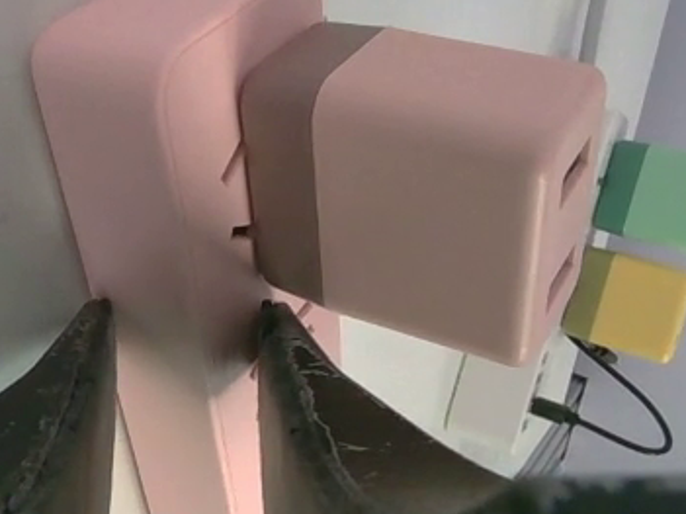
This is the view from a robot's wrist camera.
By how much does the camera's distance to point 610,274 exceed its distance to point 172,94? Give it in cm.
28.3 cm
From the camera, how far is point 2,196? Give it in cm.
12.1 cm
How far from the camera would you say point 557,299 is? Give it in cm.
13.4 cm
